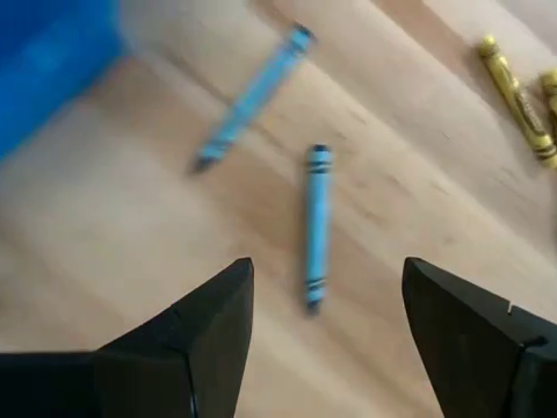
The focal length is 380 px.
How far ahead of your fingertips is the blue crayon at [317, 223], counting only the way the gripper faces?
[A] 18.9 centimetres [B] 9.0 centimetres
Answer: B
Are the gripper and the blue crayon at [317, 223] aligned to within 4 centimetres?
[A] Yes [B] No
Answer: A
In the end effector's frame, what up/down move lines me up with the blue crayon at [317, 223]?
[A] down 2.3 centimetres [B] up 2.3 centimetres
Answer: A
